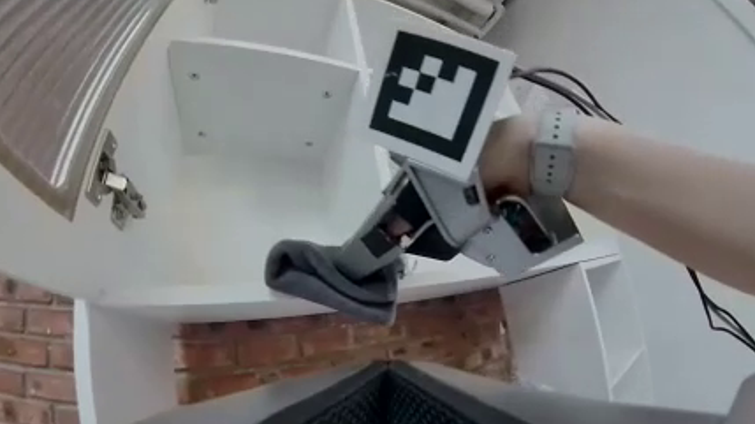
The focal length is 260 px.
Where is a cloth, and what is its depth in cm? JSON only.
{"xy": [301, 270], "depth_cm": 20.5}
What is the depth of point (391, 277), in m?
0.214
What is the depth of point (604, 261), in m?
0.527
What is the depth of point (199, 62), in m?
0.277
